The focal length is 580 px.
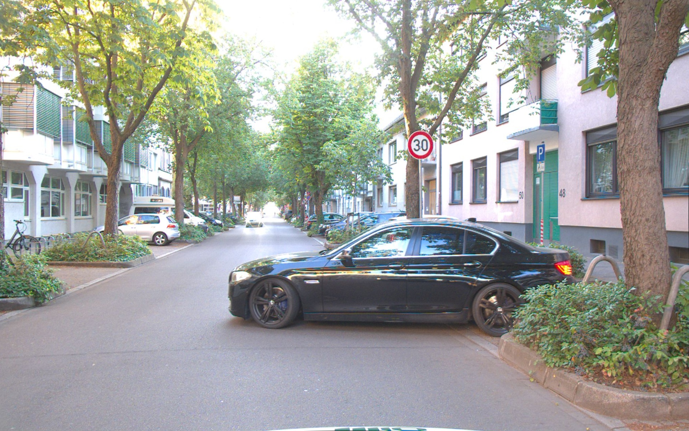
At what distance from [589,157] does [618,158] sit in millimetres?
1346

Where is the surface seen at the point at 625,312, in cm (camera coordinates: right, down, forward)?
(245, 85, 516)

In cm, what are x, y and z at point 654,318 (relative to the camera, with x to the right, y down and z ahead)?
(271, 90, 516)

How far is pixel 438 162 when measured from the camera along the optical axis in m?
32.2

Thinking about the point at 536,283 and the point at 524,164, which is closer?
the point at 536,283

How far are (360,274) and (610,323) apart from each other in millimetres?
3215

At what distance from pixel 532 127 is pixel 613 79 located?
368cm

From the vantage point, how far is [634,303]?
5165 mm

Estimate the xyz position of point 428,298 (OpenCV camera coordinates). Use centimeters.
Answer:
(102, 107, 754)

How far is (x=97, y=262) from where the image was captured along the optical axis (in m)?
16.6

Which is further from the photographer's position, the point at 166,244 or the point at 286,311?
the point at 166,244

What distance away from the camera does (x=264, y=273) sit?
7.67 meters

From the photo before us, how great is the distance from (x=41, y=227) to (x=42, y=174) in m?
2.39

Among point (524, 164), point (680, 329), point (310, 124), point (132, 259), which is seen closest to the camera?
point (680, 329)

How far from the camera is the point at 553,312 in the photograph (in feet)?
19.4

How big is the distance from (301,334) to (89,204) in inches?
1243

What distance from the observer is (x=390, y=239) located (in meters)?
7.80

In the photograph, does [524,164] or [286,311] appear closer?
[286,311]

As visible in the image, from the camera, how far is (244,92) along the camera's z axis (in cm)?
3163

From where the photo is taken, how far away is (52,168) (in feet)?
91.1

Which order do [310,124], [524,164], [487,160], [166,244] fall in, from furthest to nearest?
[310,124] > [166,244] > [487,160] > [524,164]

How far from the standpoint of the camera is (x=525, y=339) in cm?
622

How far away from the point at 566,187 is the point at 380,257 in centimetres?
1239
